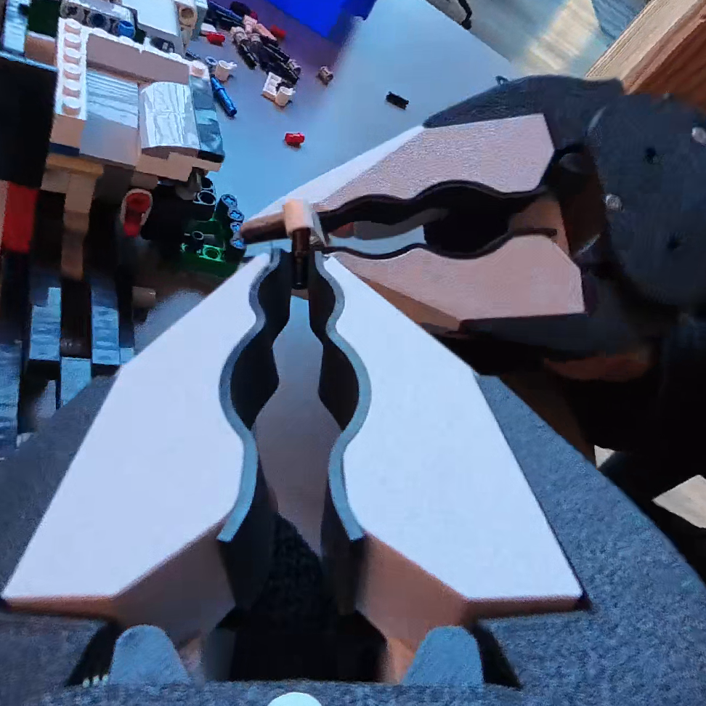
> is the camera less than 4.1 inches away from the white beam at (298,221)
no
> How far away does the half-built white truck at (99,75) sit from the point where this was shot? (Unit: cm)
16.7 centimeters, roughly.
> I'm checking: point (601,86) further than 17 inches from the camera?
no
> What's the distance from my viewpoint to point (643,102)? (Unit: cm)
About 19.4 centimeters.
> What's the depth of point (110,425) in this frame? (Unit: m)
Point (110,425) sits about 0.085 meters away.
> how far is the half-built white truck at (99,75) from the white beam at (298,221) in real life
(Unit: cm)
Straight line: 8.2 centimeters.
